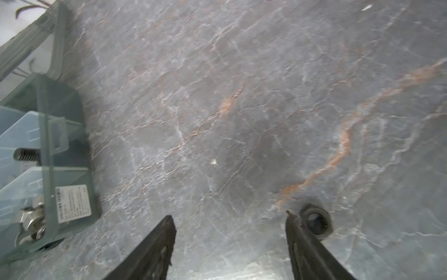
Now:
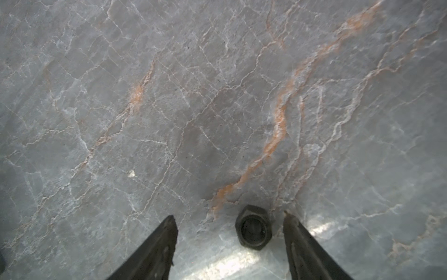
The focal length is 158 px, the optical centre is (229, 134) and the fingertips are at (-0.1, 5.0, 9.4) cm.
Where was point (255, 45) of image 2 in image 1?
[328, 81]
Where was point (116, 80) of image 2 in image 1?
[212, 92]
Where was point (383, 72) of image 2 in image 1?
[442, 116]
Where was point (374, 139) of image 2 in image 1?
[431, 169]
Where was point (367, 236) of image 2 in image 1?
[421, 252]
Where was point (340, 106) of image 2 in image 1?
[399, 137]
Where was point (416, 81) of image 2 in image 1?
out of view
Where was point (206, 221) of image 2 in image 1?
[271, 210]
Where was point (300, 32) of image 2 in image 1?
[367, 77]
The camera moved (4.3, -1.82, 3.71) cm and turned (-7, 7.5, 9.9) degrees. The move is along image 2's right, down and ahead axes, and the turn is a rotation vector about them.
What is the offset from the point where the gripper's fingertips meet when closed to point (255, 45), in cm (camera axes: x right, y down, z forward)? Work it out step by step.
Same point in image 1: (328, 81)
Lens distortion: small
Without the rotation = (328, 81) rotated by (7, -7.5, -9.9) degrees = (294, 48)
Disparity in x = 294 - 255 = 39 px
Pixels from centre = 294 - 229 = 65 px
Depth = (focal length * move right - pixels from centre * move ahead) / disparity = (158 * 4.3 - 65 * 3.71) / 39 = (679.4 - 241.15) / 39 = 438.25 / 39 = 11.2 cm
Right of the camera: about 1.8 cm
Down from the camera: about -5.9 cm
Offset = (right, down, depth) - fingertips = (1.8, -5.9, 11.2) - (-0.1, 5.0, 9.4) = (1.9, -10.9, 1.8) cm
If I closed now, would that point be between the fingertips? no
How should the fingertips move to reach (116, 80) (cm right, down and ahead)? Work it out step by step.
Same point in image 1: (212, 92)
Lens distortion: small
Without the rotation = (212, 92) rotated by (7, -7.5, -9.9) degrees = (180, 75)
Disparity in x = 180 - 116 = 64 px
Pixels from centre = 180 - 229 = -49 px
Depth = (focal length * move right - pixels from centre * move ahead) / disparity = (158 * 4.3 - (-49) * 3.71) / 64 = (679.4 - (-181.79)) / 64 = 861.19 / 64 = 13.5 cm
Right of the camera: about -9.7 cm
Down from the camera: about -4.3 cm
Offset = (right, down, depth) - fingertips = (-9.7, -4.3, 13.5) - (-0.1, 5.0, 9.4) = (-9.6, -9.3, 4.1) cm
If I closed now, would that point be between the fingertips? no
